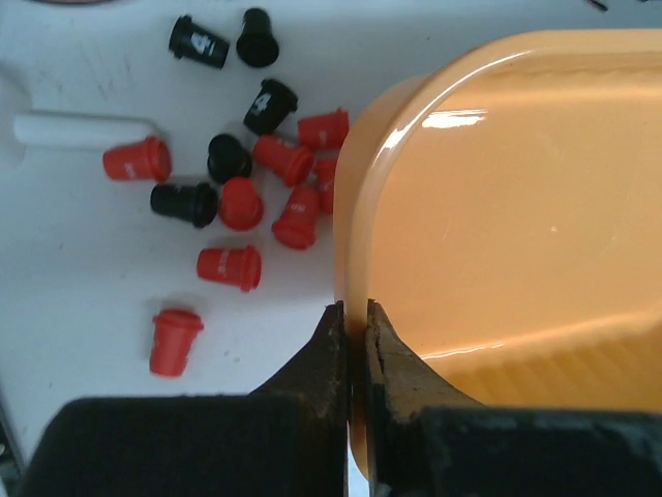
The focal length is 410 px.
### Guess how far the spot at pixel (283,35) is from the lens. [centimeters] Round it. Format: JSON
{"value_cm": 38}

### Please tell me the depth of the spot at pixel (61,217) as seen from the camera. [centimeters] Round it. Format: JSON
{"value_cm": 31}

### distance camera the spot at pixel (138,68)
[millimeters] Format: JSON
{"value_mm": 346}

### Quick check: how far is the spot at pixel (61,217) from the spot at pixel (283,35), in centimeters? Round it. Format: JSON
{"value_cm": 25}

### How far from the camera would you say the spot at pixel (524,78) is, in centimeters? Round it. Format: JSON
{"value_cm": 16}

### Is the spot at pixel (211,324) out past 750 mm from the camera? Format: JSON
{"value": false}

